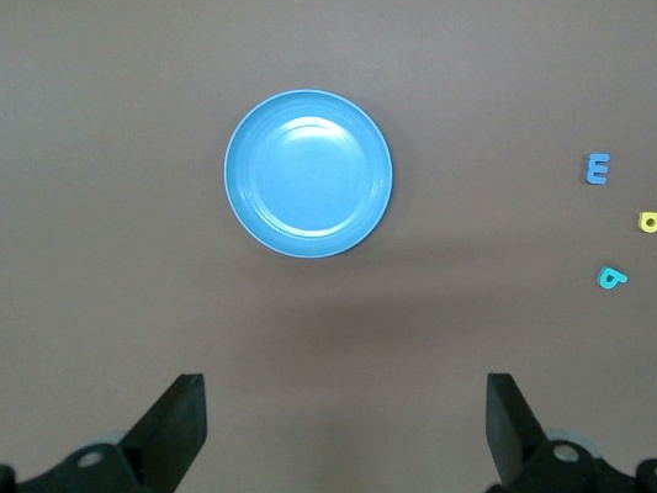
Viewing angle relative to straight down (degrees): 14
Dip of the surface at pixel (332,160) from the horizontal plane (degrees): 1
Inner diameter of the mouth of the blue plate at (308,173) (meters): 0.185
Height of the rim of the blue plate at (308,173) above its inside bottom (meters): 0.017
